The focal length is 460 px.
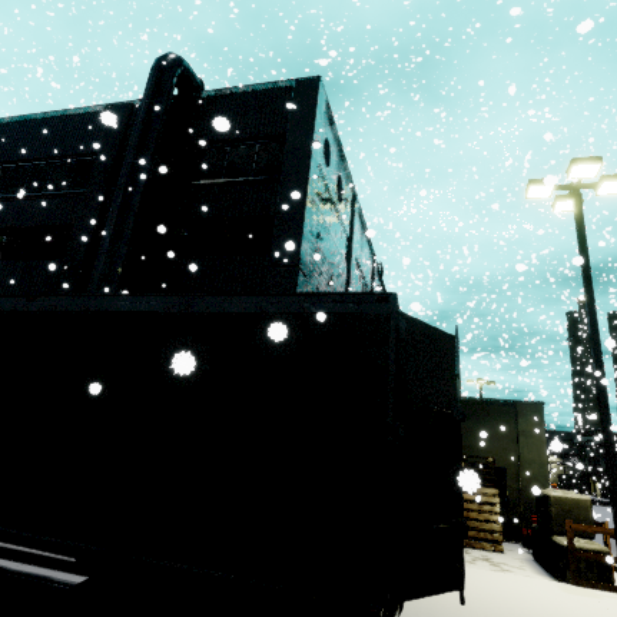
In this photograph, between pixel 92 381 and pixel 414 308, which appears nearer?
pixel 92 381

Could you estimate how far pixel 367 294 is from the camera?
4.83 meters

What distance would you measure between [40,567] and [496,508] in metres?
13.2

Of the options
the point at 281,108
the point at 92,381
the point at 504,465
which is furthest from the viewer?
the point at 504,465

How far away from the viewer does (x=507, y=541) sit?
684 inches

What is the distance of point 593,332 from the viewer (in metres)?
11.3

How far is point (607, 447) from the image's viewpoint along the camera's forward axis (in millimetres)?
10598

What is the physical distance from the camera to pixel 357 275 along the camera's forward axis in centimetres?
2591

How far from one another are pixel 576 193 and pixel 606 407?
5.70 meters

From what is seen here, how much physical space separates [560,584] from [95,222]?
1618cm

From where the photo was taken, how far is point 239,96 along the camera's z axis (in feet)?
56.0

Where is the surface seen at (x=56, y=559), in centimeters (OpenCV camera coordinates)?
(-441, 429, 833)

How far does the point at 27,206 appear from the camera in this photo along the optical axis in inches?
714

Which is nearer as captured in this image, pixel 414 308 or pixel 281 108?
pixel 414 308

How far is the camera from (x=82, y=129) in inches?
739

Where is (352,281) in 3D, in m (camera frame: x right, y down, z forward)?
(2.18, -1.56, 22.75)

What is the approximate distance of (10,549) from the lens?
8.61 metres

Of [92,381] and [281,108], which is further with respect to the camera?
[281,108]

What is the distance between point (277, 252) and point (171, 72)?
826 centimetres

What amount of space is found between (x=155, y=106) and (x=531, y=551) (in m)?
19.1

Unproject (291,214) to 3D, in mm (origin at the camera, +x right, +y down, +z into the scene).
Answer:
(-573, -3174, 14571)

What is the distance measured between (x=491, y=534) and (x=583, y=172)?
11256mm

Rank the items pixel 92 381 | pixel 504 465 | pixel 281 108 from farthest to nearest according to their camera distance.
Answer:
pixel 504 465
pixel 281 108
pixel 92 381
